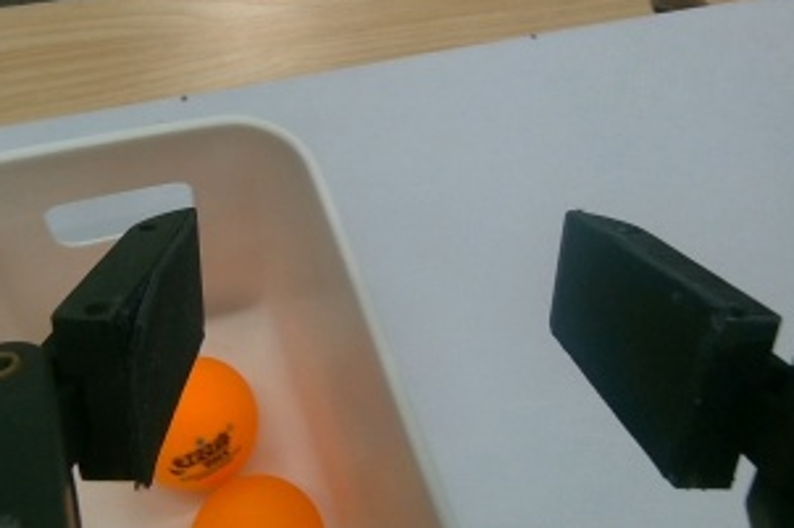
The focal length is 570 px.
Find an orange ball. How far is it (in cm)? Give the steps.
Position in the image: (256, 521)
Opposite edges: (198, 516), (319, 516)
Apparent size = 319 − 198 = 121 px
Real size ≈ 3.6 cm
Depth = focal length × real size / apparent size = 570 × 3.6 / 121 = 17.0 cm
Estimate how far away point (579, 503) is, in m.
0.208
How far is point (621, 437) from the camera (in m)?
0.221
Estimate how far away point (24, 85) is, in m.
0.294
